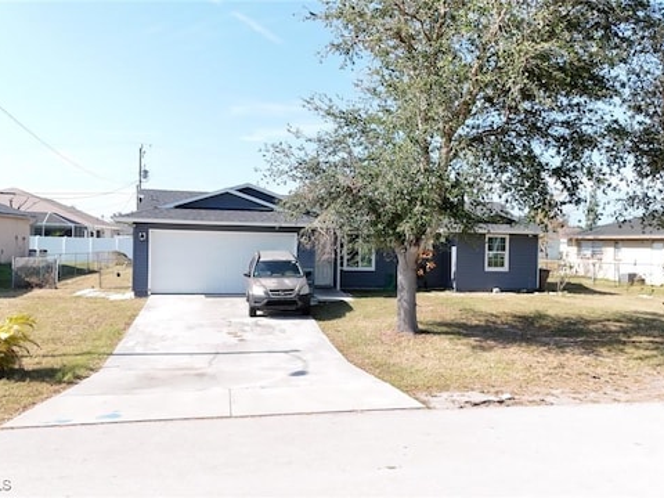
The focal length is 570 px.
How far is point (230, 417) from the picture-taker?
657 centimetres

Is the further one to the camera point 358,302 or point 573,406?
point 358,302

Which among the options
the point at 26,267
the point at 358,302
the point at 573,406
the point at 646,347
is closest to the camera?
the point at 573,406

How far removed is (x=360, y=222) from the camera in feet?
38.3

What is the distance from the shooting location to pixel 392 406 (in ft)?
23.0

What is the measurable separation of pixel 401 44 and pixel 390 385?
6.85 meters

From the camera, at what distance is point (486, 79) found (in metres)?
9.66

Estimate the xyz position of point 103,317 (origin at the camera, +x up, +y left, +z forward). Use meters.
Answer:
(-1.69, 5.61, 14.44)

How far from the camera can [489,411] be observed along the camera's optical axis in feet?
22.4

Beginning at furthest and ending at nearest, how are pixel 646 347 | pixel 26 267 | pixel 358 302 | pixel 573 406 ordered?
pixel 26 267
pixel 358 302
pixel 646 347
pixel 573 406

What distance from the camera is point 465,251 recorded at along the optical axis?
2150 centimetres

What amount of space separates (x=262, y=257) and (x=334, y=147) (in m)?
5.40

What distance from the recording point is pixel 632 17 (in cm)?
1035

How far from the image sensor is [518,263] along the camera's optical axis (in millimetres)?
21956

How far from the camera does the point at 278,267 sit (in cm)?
1607

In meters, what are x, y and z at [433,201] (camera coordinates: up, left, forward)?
(0.88, -1.88, 10.40)

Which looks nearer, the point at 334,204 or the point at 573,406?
the point at 573,406

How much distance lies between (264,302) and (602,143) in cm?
886

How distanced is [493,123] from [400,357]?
5217mm

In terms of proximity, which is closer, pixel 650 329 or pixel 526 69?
pixel 526 69

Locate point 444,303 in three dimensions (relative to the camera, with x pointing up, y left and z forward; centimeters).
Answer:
(-169, -350, 1742)

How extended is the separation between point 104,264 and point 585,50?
3004 cm

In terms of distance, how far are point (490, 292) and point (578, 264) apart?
15850 millimetres
